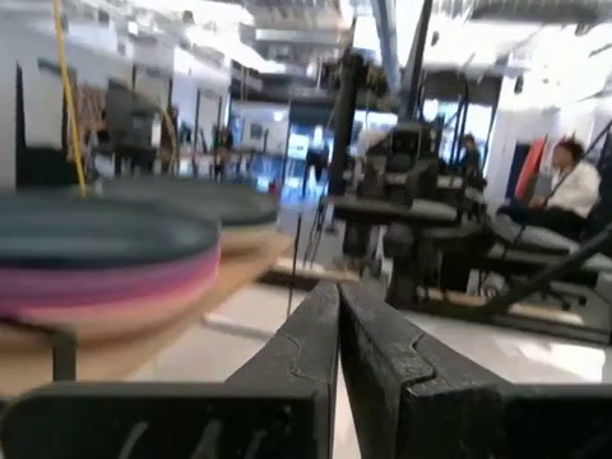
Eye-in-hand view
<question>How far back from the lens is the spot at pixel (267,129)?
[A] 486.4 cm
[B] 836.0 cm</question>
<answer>[A] 486.4 cm</answer>
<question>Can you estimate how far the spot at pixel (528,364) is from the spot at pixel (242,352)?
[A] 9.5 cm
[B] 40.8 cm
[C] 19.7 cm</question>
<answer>[B] 40.8 cm</answer>
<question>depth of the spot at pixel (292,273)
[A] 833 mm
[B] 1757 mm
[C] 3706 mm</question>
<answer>[A] 833 mm</answer>
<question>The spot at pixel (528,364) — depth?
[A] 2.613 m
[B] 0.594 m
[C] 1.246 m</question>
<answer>[B] 0.594 m</answer>
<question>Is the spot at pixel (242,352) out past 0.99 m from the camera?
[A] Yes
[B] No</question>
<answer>[B] No</answer>
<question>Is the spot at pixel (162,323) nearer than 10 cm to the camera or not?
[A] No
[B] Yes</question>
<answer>[A] No</answer>
